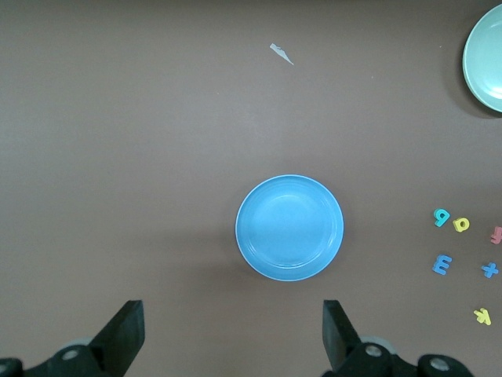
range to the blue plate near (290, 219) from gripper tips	414 millimeters
